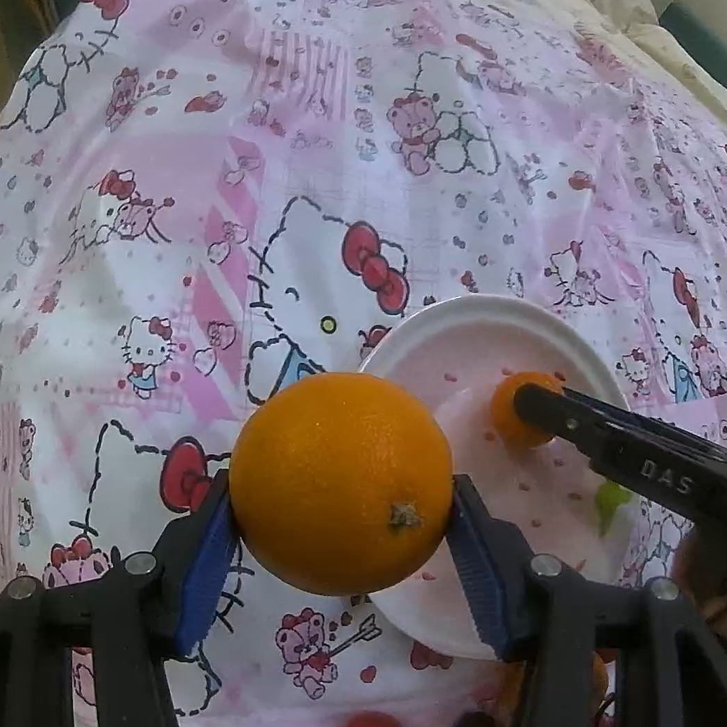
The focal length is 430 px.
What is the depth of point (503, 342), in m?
0.242
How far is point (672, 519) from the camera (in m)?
0.233
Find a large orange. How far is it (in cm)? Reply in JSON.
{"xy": [339, 483], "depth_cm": 9.1}
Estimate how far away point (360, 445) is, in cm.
9.6
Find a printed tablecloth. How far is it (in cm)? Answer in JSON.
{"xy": [269, 170], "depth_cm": 23.5}
